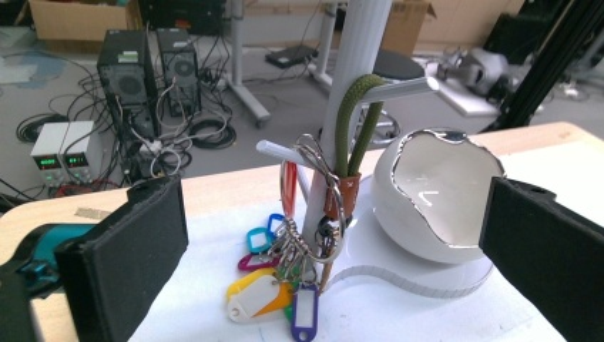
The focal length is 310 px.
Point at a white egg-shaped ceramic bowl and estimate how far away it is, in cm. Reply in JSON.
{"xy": [433, 200], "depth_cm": 35.0}
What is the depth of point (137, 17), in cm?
208.4
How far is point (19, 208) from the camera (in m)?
0.33
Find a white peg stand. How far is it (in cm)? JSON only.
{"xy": [362, 47], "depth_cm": 15.4}
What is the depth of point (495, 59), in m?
2.09
